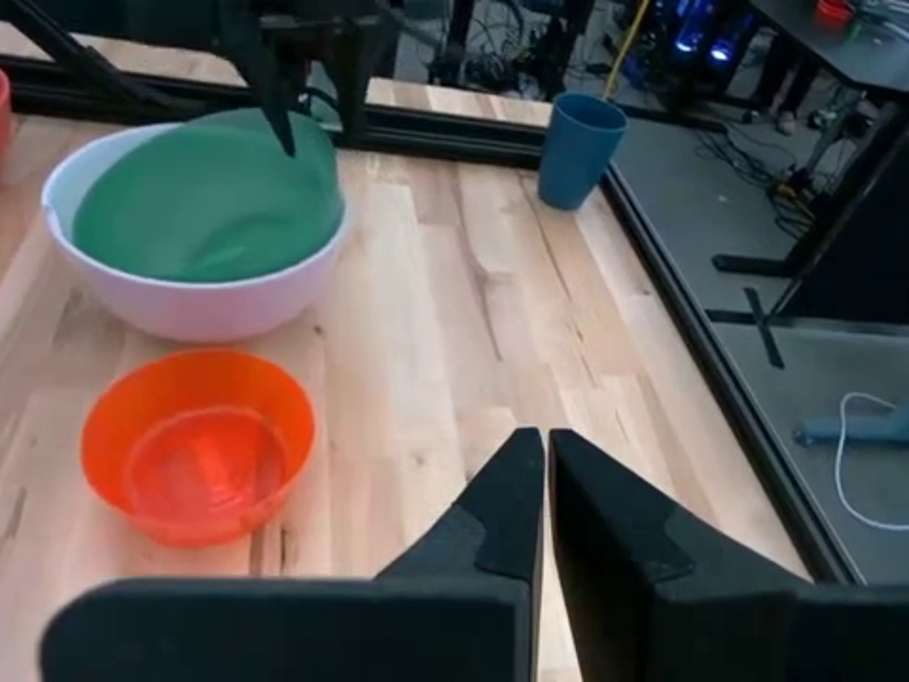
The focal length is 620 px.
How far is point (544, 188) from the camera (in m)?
0.666
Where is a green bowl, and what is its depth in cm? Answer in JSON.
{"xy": [209, 211], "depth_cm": 44.4}
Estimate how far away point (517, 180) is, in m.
0.694
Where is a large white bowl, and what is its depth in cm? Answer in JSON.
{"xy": [201, 313], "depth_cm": 36.3}
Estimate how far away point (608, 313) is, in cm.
56.4
